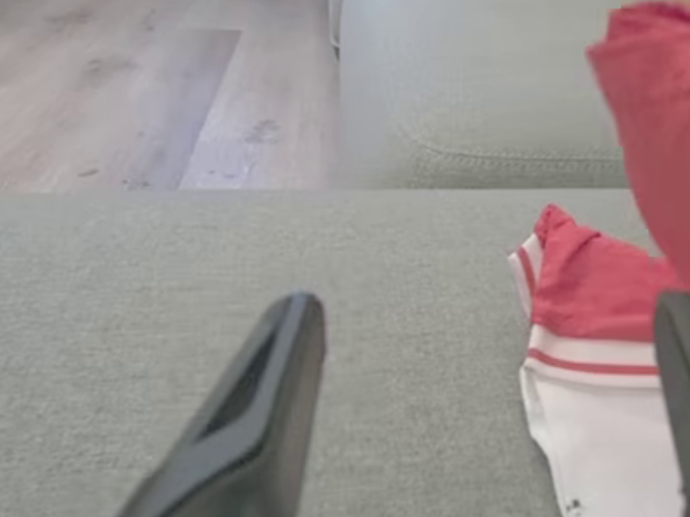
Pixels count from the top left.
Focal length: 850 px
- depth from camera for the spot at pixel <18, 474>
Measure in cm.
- 25.8 cm.
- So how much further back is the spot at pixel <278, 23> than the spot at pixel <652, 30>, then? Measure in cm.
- 230.6 cm.
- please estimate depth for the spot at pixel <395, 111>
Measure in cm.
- 73.3 cm.
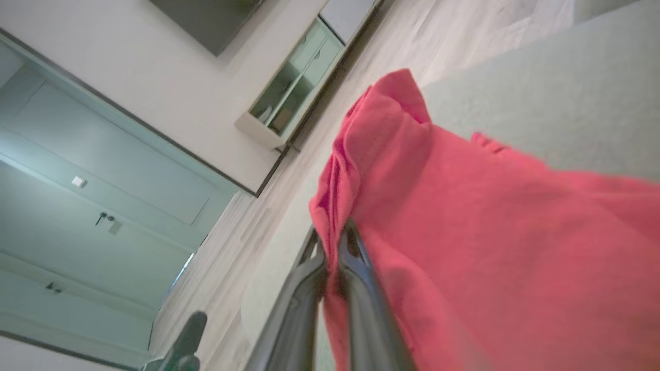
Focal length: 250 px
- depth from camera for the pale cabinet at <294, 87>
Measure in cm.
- 202.9 cm.
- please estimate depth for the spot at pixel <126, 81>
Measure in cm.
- 167.5 cm.
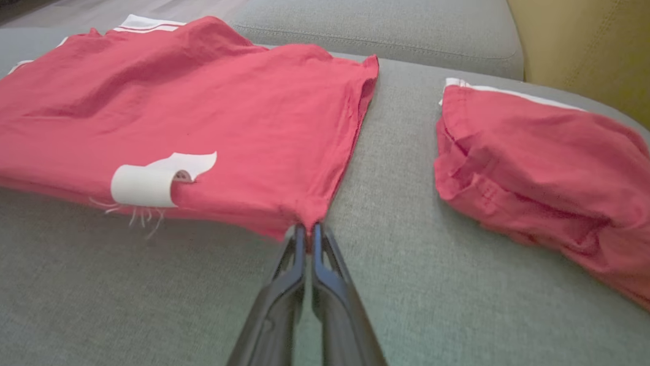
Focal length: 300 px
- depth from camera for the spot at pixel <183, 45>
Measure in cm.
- 31.2 cm.
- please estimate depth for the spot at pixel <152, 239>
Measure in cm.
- 18.1 cm.
